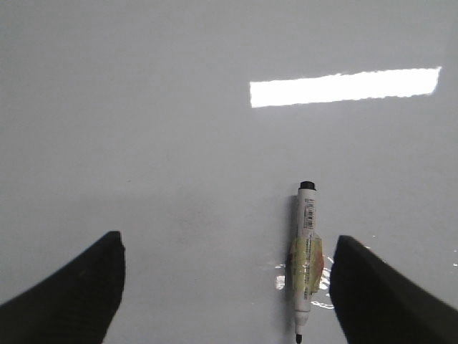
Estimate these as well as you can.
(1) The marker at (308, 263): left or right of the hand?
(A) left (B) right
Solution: (B)
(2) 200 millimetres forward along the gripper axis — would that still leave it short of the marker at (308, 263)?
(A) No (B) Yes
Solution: (A)
